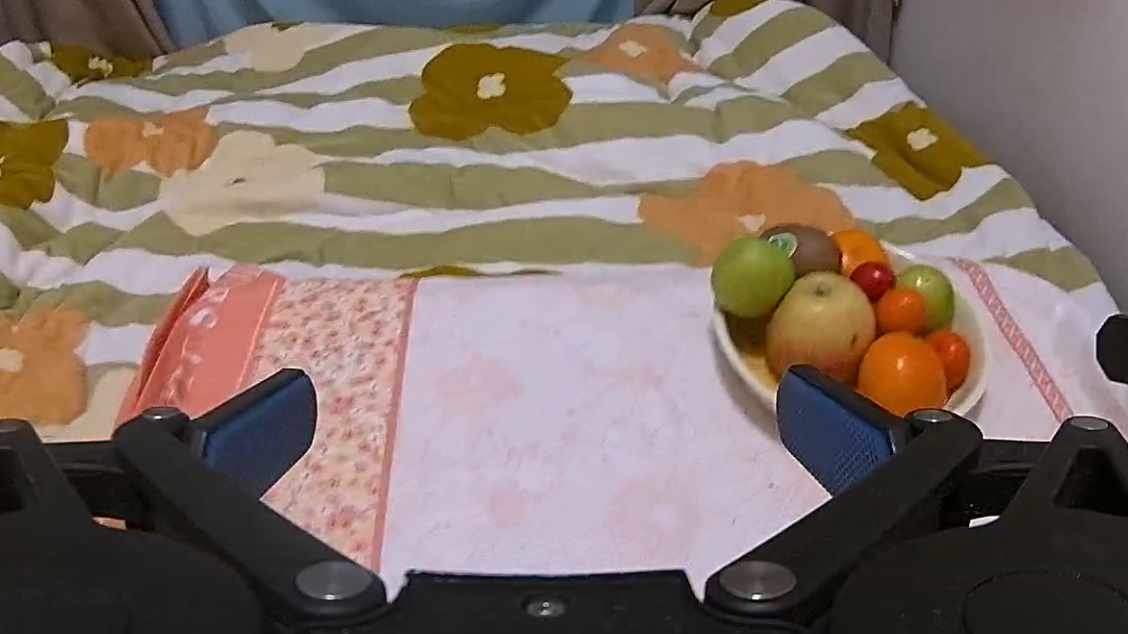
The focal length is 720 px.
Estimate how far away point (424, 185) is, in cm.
96.8
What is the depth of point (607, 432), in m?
0.42
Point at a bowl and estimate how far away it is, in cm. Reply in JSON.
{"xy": [741, 340], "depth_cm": 46.7}
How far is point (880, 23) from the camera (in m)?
1.52
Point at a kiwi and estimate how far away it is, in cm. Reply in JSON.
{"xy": [816, 253], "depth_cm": 46.2}
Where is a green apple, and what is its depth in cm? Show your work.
Position in the image: (752, 274)
Endpoints: (724, 311), (775, 244)
Size in the image = √((775 - 724)² + (311 - 244)²) = 84 px
Actual size ≈ 5.4 cm
Distance from the camera = focal length × actual size / size in the image = 720 × 5.4 / 84 = 46.3 cm
